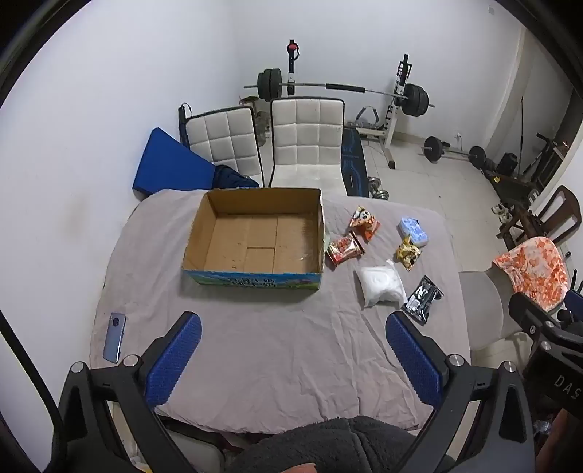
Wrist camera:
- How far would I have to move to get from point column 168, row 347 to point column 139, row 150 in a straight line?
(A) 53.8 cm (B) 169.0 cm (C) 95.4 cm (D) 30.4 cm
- (C) 95.4 cm
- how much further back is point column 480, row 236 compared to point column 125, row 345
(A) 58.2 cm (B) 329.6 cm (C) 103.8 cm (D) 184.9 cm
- (C) 103.8 cm
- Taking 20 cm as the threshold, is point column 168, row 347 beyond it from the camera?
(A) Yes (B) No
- (B) No
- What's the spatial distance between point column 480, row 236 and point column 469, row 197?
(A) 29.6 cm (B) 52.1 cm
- (B) 52.1 cm
